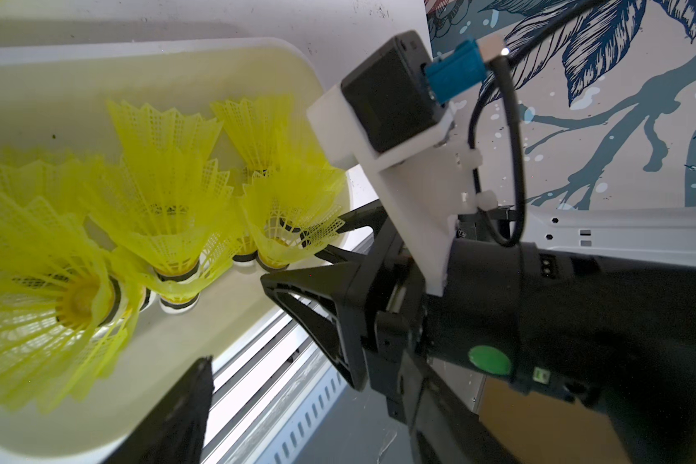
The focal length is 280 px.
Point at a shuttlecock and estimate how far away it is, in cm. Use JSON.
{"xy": [29, 306], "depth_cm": 12.0}
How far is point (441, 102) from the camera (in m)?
0.099
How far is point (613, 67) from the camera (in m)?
0.474
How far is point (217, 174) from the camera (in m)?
0.166
